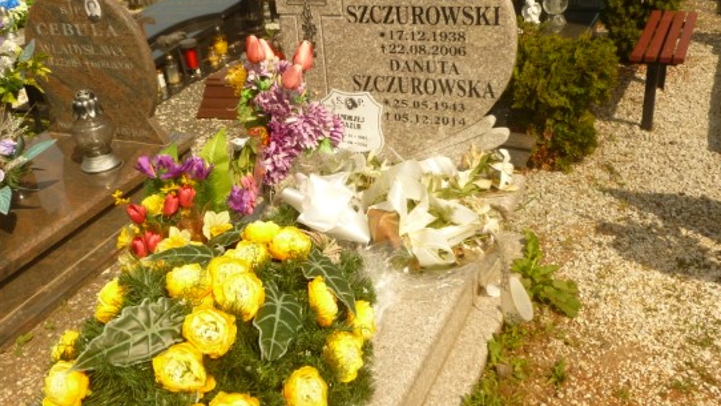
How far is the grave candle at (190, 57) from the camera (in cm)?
395.0
